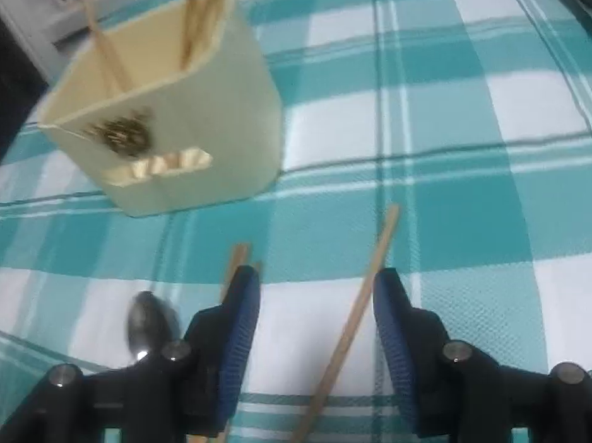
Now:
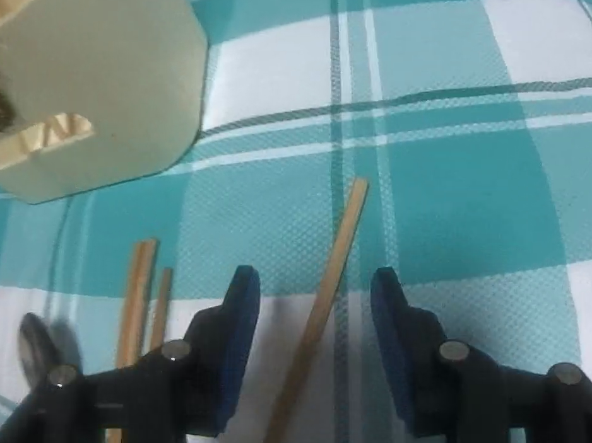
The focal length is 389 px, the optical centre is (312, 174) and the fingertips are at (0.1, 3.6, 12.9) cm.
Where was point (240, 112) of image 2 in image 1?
[311, 158]
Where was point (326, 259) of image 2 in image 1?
[369, 260]
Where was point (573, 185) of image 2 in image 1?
[541, 211]
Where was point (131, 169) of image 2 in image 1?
[228, 194]
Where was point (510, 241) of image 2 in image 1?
[495, 248]
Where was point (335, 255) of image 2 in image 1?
[375, 258]
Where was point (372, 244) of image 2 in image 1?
[401, 251]
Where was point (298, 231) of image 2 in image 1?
[350, 240]
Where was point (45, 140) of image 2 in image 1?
[159, 167]
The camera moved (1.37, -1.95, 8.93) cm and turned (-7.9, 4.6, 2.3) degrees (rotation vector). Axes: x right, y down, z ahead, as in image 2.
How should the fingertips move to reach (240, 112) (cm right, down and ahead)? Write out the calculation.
Match in image 1: (311, 158)
Lens distortion: small
Without the rotation = (311, 158) rotated by (7.9, -4.6, -2.3) degrees = (278, 104)
Shift in x = 278 − 240 = 38 px
Pixels from centre = 278 − 312 = -34 px
Depth = (focal length × move right − pixels from centre × move ahead) ÷ shift = (389 × 1.37 − (-34) × 8.93) ÷ 38 = (532.93 − (-303.62)) ÷ 38 = 836.55 ÷ 38 = 22.0 cm
Right of the camera ≈ -4.2 cm
Down from the camera ≈ -3.6 cm
From the fingertips = (right, down, depth) − fingertips = (-4.2, -3.6, 22.0) − (0.1, 3.6, 12.9) = (-4.3, -7.2, 9.1) cm
If I closed now, would that point be between the fingertips? no
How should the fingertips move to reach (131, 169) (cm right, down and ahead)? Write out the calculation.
Match in image 1: (228, 194)
Lens distortion: too large to triangulate
Estimated depth ≈ 20.3 cm
Right of the camera ≈ -10.3 cm
Down from the camera ≈ -0.3 cm
From the fingertips = (right, down, depth) − fingertips = (-10.3, -0.3, 20.3) − (0.1, 3.6, 12.9) = (-10.4, -3.9, 7.4) cm
If I closed now, would that point be between the fingertips? no
